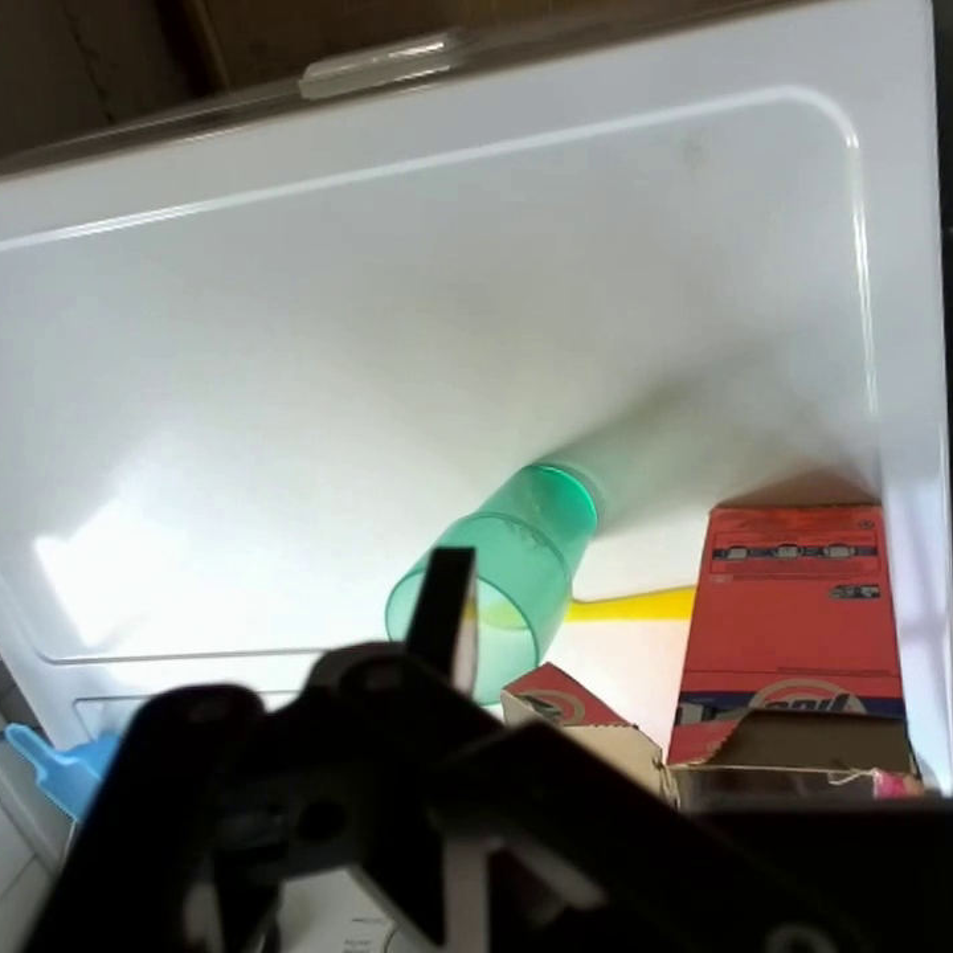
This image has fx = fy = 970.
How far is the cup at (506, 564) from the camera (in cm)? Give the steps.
Real size ~ 7.9 cm
Edge pixels: (465, 516), (559, 625)
Apparent size = sqrt((559 - 465)**2 + (625 - 516)**2) = 144 px
Distance from the camera = focal length * real size / apparent size = 970 * 7.9 / 144 = 53.2 cm
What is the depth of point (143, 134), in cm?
59.3
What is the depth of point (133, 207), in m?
0.567
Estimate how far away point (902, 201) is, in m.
0.485
